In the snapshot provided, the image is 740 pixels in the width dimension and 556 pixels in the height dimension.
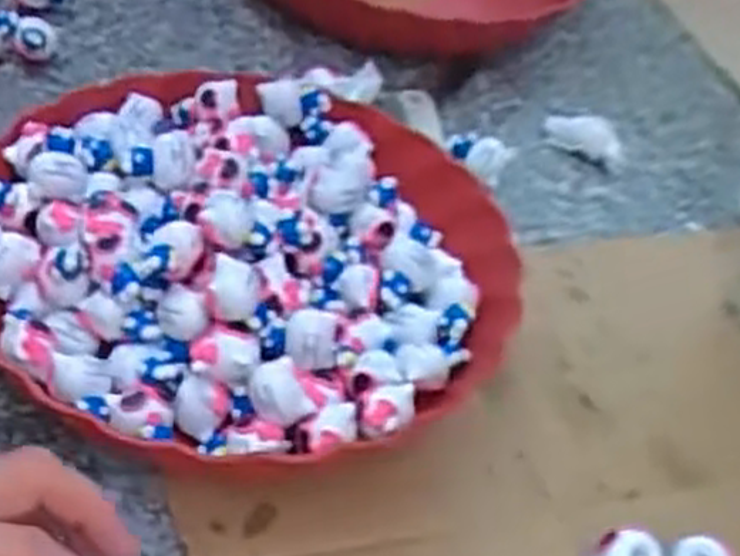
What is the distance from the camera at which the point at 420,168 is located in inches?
21.90

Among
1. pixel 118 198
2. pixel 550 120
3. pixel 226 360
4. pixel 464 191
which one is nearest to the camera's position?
pixel 226 360

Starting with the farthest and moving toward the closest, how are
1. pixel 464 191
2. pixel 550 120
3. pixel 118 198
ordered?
pixel 550 120 → pixel 464 191 → pixel 118 198

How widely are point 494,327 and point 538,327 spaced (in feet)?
0.20

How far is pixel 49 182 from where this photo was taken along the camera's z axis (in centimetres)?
48.6

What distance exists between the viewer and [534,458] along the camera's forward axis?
1.617ft

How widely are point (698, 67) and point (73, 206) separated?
17.70 inches

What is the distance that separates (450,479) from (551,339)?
0.329 ft

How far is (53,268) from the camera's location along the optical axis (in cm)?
45.1

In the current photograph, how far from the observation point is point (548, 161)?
63.9 centimetres

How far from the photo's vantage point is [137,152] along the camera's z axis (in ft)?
1.62

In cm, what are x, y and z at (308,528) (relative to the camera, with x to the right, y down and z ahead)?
(-2.5, 9.8, 44.0)

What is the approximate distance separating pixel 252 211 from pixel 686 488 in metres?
0.22

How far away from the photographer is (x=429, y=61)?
2.303ft

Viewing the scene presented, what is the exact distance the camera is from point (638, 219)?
638 millimetres

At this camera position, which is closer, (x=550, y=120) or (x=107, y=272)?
(x=107, y=272)

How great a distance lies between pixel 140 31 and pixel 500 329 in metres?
0.32

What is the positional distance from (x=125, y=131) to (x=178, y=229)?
0.287 feet

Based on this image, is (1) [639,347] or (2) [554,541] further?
(1) [639,347]

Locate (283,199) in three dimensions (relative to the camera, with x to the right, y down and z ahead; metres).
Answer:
(-0.039, -0.035, 0.502)

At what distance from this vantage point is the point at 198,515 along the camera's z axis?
436 mm

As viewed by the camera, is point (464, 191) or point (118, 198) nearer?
point (118, 198)

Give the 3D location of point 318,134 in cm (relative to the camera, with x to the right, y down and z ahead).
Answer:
(-2.6, -7.2, 55.7)
